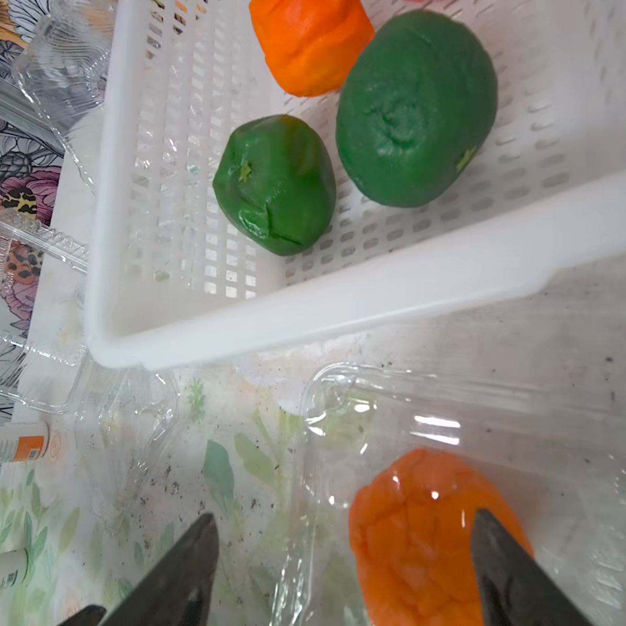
Question: Once the photo is flipped top to bottom, which side of the frame holds the lumpy orange seen at (415, 509), right or left?
Answer: Right

Question: If the two vertical halves of the frame changed places, would the lumpy orange seen at (415, 509) be found to the left of the centre line?
Answer: Yes

Question: To group a napkin with the white basket seen at (610, 100), which side of the photo, right or left, should it be placed on?
Answer: Right

